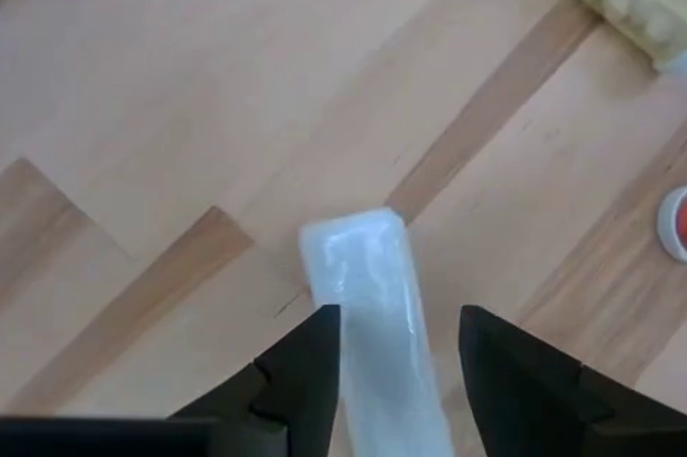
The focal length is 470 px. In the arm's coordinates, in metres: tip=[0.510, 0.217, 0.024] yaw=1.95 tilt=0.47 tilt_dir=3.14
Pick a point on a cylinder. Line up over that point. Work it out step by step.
Cylinder: at (378, 360)
Going straight down, the gripper lands at: (377, 315)
Offset right in the picture ~ 0.000 m
Offset up in the picture ~ -0.013 m
Picture right, in the arm's axes = (cos(yaw), sin(yaw)) = (cos(1.95), sin(1.95)) = (-0.370, 0.929)
Picture up, in the arm's axes = (-sin(yaw), cos(yaw)) = (-0.929, -0.370)
Move = offset right * picture right + offset up * picture up = 0.000 * (-0.370, 0.929) + (-0.013) * (-0.929, -0.370) = (0.012, 0.005) m
Target = tip + move = (0.510, 0.217) + (0.012, 0.005) = (0.522, 0.222) m
Distance to move = sqrt(0.012**2 + 0.005**2) = 0.013 m
Already lined up (within 0.02 m)? 0.013 < 0.02, so yes
